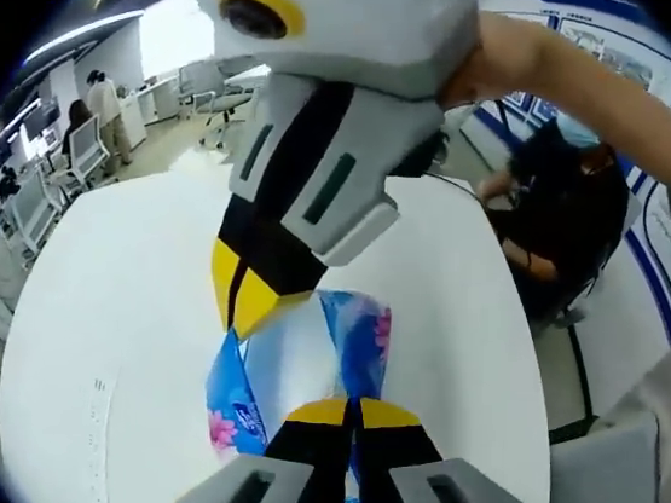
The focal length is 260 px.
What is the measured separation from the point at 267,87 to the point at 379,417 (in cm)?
14.0

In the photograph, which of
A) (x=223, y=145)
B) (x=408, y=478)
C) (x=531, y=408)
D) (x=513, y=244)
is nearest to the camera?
(x=408, y=478)

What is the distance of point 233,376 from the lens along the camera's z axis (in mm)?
105

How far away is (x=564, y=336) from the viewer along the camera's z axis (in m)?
1.092

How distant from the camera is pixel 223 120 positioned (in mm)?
2586

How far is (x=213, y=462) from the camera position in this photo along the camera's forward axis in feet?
0.548

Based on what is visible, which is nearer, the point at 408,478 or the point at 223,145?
the point at 408,478

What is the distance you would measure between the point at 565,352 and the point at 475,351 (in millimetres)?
1564

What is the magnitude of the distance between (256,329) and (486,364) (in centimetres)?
27.2

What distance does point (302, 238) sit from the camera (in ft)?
0.275

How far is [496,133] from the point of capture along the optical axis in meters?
1.953

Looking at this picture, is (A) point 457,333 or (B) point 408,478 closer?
(B) point 408,478

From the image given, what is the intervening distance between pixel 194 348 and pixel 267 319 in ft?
0.718

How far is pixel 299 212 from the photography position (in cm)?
8.4

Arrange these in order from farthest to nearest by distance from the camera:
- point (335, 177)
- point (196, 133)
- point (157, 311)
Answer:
1. point (196, 133)
2. point (157, 311)
3. point (335, 177)

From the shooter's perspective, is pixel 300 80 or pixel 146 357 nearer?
pixel 300 80

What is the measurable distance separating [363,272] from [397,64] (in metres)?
0.287

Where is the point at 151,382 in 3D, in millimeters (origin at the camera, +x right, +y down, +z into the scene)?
(-223, 145, 214)

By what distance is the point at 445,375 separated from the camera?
237mm

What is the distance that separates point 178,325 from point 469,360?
0.357m

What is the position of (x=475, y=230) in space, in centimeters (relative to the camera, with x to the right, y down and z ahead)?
(24.3, -4.2, 39.7)

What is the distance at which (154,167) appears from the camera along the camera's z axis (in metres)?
2.066

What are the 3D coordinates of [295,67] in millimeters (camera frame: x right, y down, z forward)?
(-16, -67, 74)
